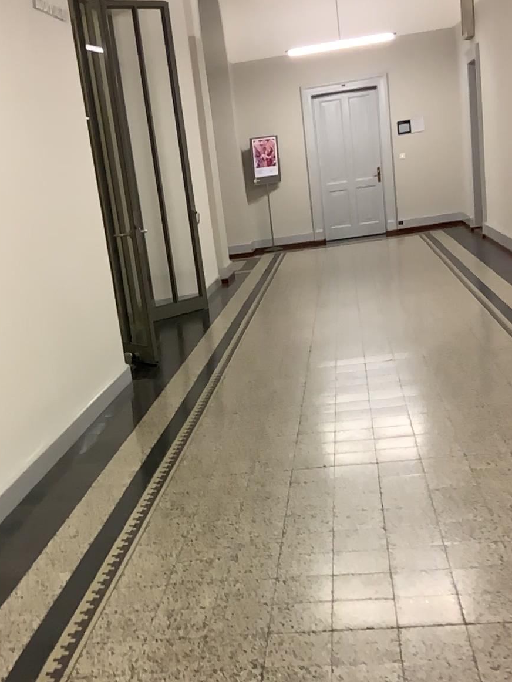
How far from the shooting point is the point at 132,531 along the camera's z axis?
12.9ft

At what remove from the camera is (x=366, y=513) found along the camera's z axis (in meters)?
3.81

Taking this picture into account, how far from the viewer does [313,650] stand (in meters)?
2.77

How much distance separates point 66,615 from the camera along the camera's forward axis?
3.20m

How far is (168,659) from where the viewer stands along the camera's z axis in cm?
281

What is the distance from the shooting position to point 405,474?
4207 millimetres

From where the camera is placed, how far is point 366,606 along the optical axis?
3013 millimetres

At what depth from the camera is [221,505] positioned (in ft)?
13.4

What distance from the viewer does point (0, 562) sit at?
378cm
